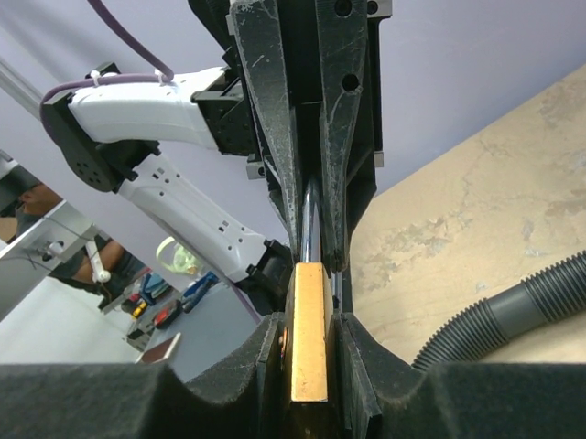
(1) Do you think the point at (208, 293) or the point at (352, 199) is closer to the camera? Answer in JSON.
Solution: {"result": "point at (352, 199)"}
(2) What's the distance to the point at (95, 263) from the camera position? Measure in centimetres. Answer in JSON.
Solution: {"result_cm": 169.6}
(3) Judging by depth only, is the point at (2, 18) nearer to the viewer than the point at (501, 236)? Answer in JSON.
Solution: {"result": false}
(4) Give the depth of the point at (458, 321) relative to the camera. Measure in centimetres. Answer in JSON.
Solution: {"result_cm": 38.6}
